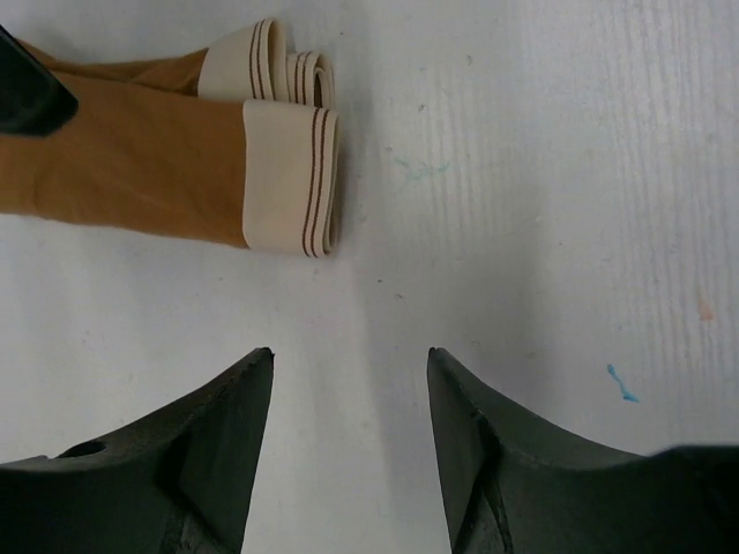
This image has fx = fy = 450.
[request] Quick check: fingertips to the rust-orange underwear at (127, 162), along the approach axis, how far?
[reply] Roughly 88 mm
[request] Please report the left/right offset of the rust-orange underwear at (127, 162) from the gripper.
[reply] Left: 100 mm
